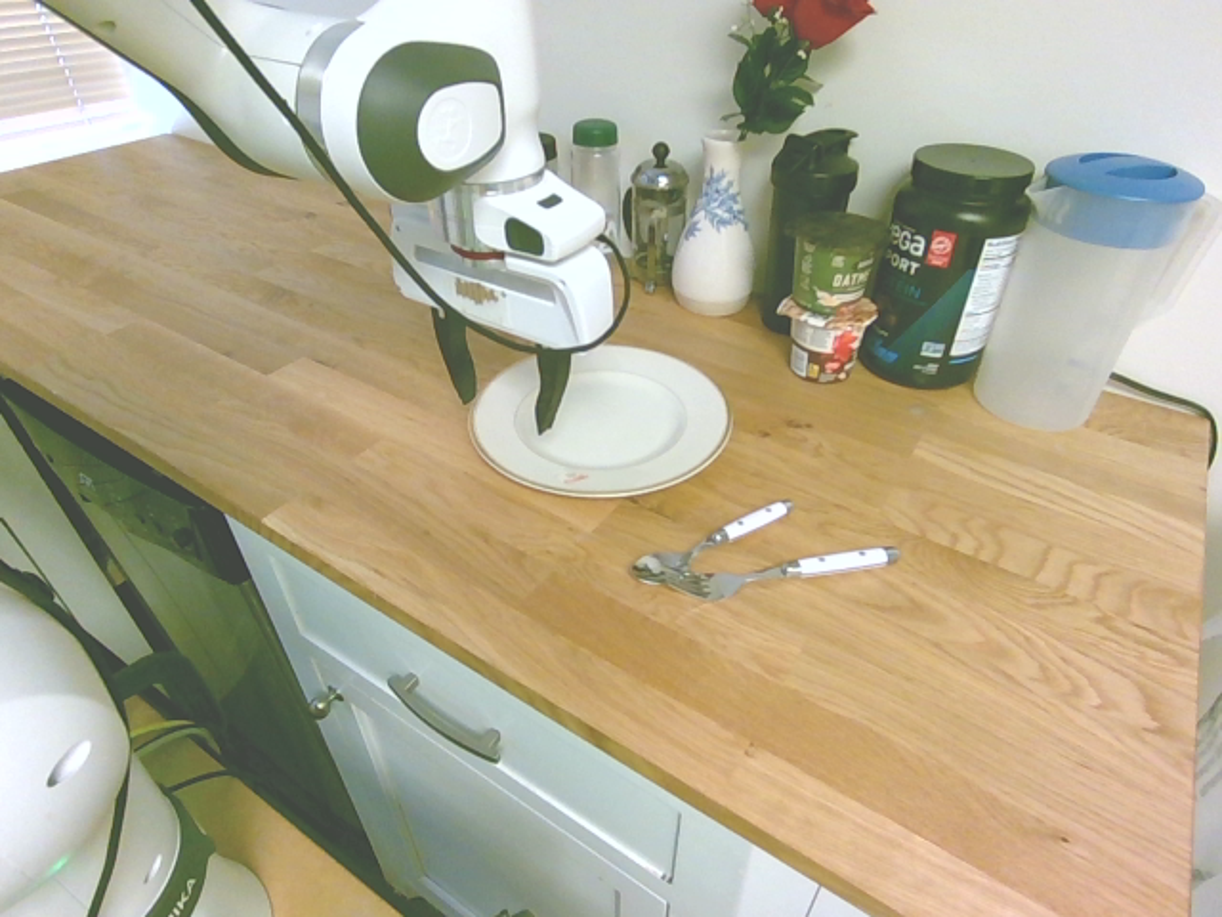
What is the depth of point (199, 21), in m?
0.408
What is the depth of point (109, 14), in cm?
36.5
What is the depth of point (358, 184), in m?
0.439
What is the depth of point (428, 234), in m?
0.583
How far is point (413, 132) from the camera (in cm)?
40.6
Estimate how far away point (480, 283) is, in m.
0.583
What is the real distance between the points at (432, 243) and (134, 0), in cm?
24.6
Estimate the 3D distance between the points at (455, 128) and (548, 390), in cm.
23.4
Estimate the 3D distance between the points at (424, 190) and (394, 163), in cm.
2.6
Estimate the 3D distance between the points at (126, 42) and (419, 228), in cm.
22.7
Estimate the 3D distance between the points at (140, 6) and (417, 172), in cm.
14.9
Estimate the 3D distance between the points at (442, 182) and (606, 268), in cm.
14.9
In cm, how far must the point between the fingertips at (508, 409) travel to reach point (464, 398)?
4.3
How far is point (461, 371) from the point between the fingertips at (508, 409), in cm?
5.3
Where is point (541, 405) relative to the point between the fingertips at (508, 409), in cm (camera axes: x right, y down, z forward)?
3.3, 0.0, -4.4
